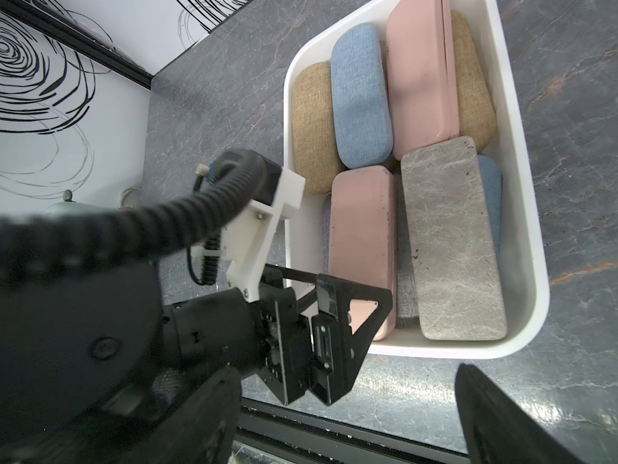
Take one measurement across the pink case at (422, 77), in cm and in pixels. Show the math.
Real size ≈ 6.8 cm
Opposite edges: (388, 80), (455, 76)
Size in the image = √((455 - 388)² + (80 - 76)²) = 67 px
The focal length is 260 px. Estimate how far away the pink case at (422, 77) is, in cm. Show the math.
Distance from the camera = focal length × real size / size in the image = 260 × 6.8 / 67 = 26.4 cm
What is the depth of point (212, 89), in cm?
56.7
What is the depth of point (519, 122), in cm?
20.9
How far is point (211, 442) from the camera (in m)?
0.078
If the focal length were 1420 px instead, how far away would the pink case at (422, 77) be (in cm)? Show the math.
Distance from the camera = focal length × real size / size in the image = 1420 × 6.8 / 67 = 144.1 cm
